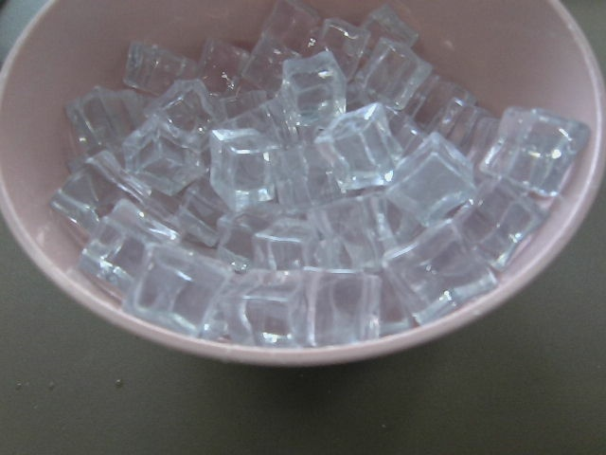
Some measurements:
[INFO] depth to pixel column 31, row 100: 15.8 cm.
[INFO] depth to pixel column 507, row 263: 13.3 cm.
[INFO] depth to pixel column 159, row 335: 10.4 cm.
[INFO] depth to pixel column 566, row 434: 18.1 cm.
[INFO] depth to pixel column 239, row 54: 21.6 cm.
